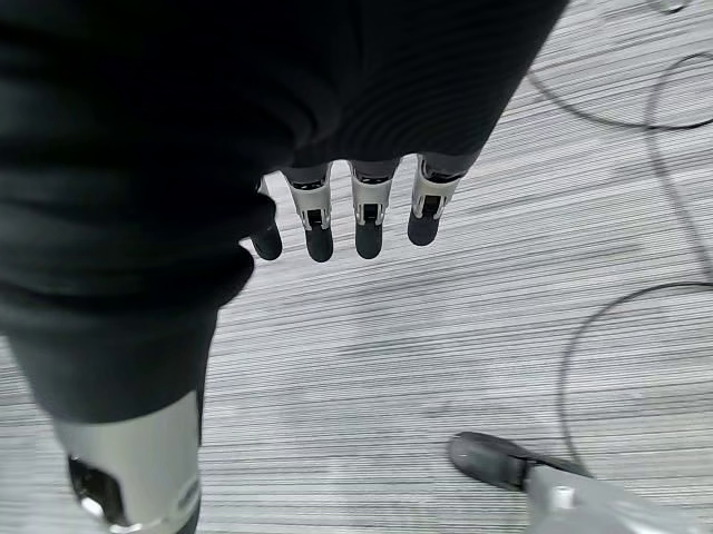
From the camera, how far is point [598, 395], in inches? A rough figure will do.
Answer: 20 inches
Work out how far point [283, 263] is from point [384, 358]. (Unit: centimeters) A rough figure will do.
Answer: 28 centimeters
